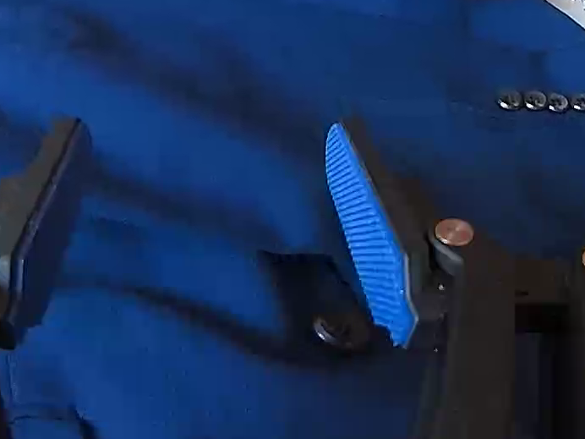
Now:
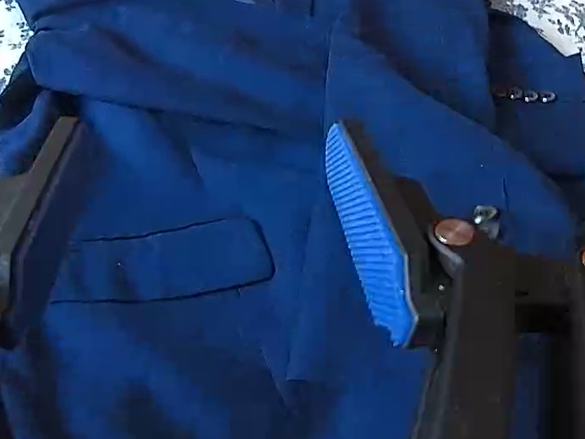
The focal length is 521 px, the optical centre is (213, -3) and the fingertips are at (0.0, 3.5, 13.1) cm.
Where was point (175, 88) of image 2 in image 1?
out of view
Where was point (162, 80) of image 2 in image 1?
out of view
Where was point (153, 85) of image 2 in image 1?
out of view
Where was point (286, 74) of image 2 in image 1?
[146, 92]
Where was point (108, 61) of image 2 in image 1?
out of view
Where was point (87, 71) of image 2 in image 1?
out of view
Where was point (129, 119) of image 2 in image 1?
out of view
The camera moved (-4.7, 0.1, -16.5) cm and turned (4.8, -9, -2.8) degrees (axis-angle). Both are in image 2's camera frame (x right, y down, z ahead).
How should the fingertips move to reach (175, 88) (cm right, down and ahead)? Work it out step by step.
In image 1: out of view, so can't triangulate
Depth by eye ≈ 35.1 cm
Right of the camera = (x - centre x) * depth / focal length = (175 - 213) * 35.1 / 521 = -2.6 cm
Down from the camera = (y - centre y) * depth / focal length = (88 - (-3)) * 35.1 / 521 = 6.1 cm
Offset = (right, down, depth) - fingertips = (-2.6, 6.1, 35.1) - (0.0, 3.5, 13.1) = (-2.6, 2.6, 22.0) cm
Between the fingers? no
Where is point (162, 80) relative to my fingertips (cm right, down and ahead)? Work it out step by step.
In image 1: out of view, so can't triangulate
Depth by eye ≈ 35.5 cm
Right of the camera = (x - centre x) * depth / focal length = (162 - 213) * 35.5 / 521 = -3.5 cm
Down from the camera = (y - centre y) * depth / focal length = (80 - (-3)) * 35.5 / 521 = 5.7 cm
Offset = (right, down, depth) - fingertips = (-3.5, 5.7, 35.5) - (0.0, 3.5, 13.1) = (-3.5, 2.2, 22.4) cm
Between the fingers? no
